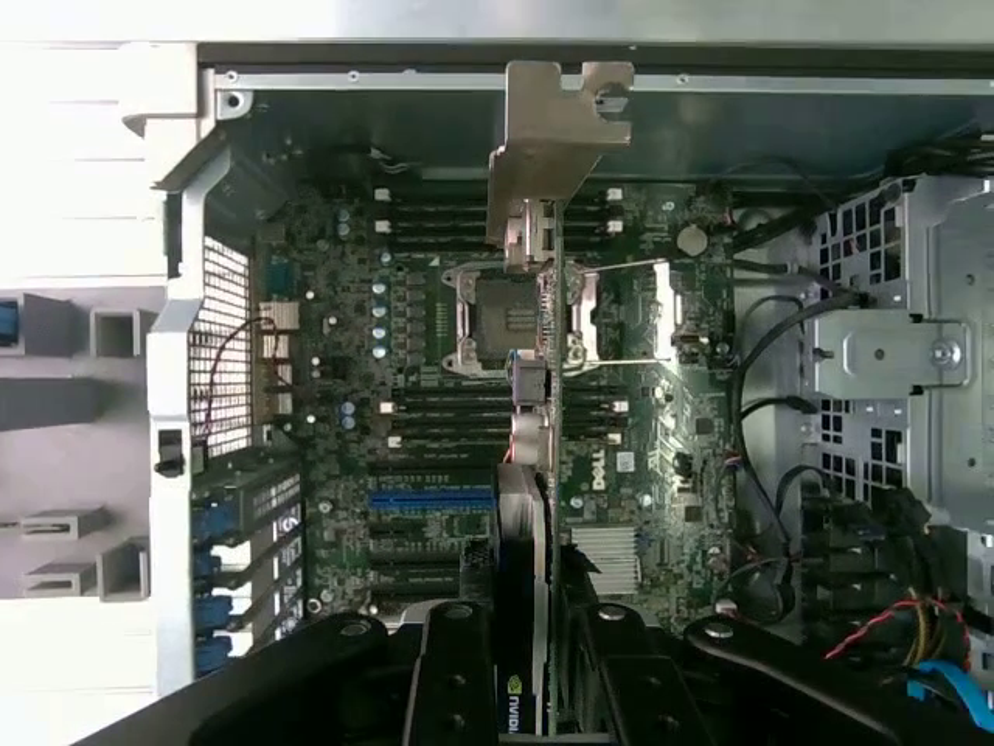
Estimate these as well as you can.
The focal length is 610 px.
**What's the biggest dimension of the silver bracket located at (x=881, y=353)? Tell me briefly.**
About 85 millimetres, I think.

**For my lab report, what is the width of the silver bracket located at (x=881, y=353)? Tell me briefly.**
47 millimetres, roughly.

**What depth does the camera see the motherboard at? Answer in a sentence.**
It's about 399 millimetres away.

**Range to the silver bracket located at (x=881, y=353)? Tell me briefly.**
Roughly 328 millimetres.

**Find the distance between the silver bracket located at (x=881, y=353) and the motherboard located at (x=401, y=317). Answer in a sentence.**
They're about 280 millimetres apart.

